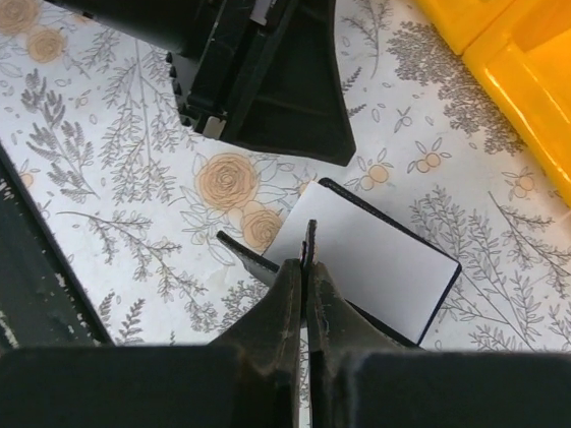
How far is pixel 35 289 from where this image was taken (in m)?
0.287

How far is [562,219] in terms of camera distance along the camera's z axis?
0.879 feet

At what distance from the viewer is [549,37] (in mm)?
289

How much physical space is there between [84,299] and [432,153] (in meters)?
0.243

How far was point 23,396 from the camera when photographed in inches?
1.27

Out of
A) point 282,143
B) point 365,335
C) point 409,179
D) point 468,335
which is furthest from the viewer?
point 409,179

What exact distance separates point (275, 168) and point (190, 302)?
0.333 ft

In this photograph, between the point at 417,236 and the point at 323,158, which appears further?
the point at 417,236

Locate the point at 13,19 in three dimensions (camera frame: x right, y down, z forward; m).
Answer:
(-0.204, -0.146, 0.340)

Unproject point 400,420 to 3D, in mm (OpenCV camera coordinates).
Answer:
(8, 14, 30)

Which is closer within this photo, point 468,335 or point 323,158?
point 323,158

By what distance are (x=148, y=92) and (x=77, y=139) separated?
0.058 meters

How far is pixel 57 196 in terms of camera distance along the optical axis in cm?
30.3

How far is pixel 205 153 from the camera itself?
30.1 centimetres

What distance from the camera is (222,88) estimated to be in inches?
6.95

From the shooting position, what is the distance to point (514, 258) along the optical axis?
26.5cm

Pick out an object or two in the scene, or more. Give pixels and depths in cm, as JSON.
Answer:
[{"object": "card holder", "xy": [365, 258], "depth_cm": 24.8}, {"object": "counter", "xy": [127, 142], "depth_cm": 30.8}]

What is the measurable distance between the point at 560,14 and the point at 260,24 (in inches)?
8.54
